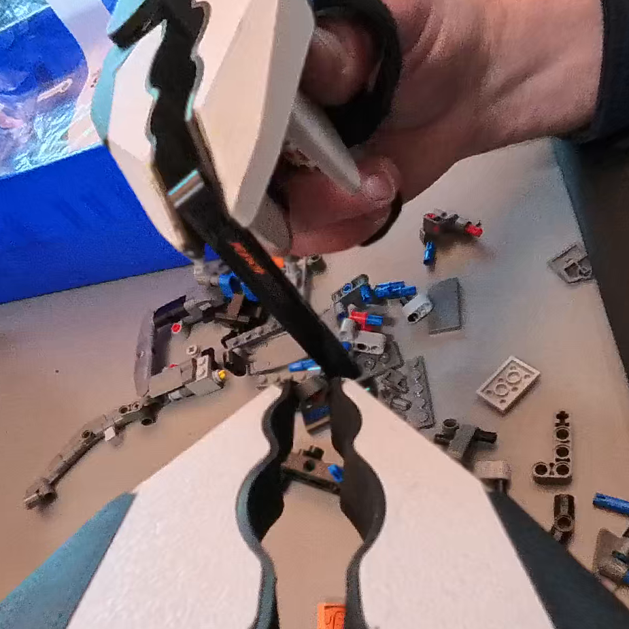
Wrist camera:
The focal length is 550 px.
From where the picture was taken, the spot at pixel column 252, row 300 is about 13.0 in away.
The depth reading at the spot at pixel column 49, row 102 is 19.7 in.
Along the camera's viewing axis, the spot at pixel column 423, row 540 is 3.1 in out.
